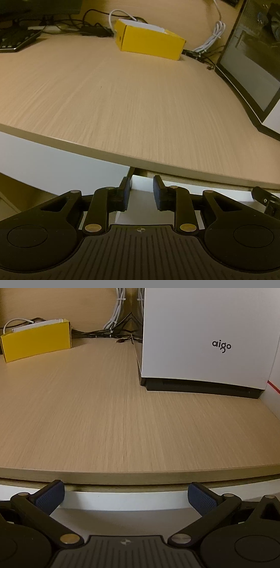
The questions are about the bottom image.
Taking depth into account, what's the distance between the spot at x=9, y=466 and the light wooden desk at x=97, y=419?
10 cm
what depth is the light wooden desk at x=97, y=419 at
19 cm
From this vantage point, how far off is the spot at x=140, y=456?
15 cm
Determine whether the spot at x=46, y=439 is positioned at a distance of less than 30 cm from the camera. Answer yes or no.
Yes
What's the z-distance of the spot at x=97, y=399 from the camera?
22 cm
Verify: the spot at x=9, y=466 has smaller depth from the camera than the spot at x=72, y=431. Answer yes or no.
Yes
